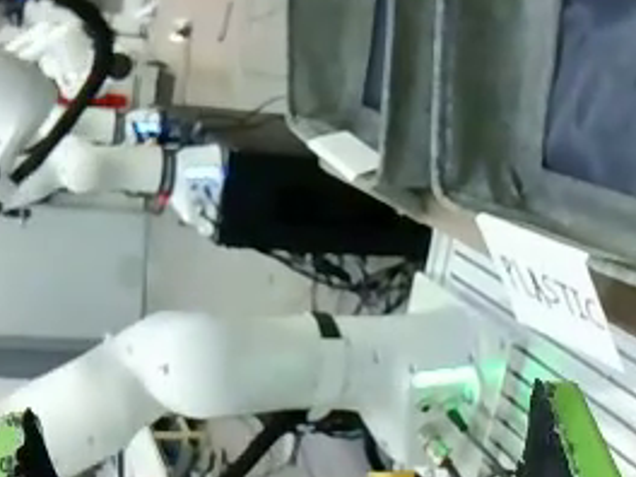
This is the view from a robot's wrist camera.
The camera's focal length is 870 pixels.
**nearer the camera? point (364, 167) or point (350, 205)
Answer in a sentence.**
In this photo, of point (364, 167) and point (350, 205), the one closer to the camera is point (364, 167).

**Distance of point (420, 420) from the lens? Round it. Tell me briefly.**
Measured from the camera, point (420, 420) is 101 cm away.

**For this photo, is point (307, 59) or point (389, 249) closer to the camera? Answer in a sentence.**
Of point (389, 249) and point (307, 59), the one nearer the lens is point (307, 59).

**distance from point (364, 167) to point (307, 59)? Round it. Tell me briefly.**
distance from point (364, 167) to point (307, 59) is roughly 22 cm

